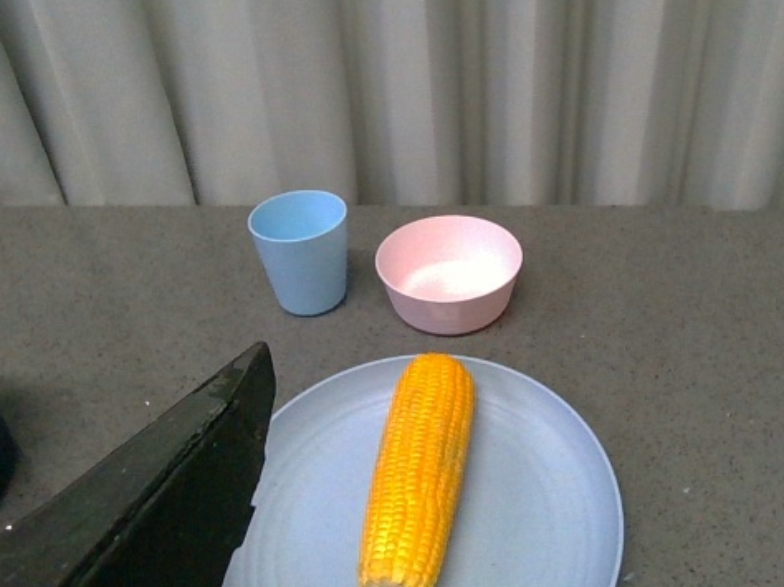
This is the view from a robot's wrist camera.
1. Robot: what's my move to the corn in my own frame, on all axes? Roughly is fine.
2 in to the left, 9 in down, 6 in forward
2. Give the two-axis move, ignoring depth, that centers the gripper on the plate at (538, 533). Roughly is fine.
1 in to the right, 11 in down
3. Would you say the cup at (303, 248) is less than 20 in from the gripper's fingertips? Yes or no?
yes
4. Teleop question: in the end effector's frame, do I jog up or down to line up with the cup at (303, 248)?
down
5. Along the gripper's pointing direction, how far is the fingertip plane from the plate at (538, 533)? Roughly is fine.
approximately 6 in
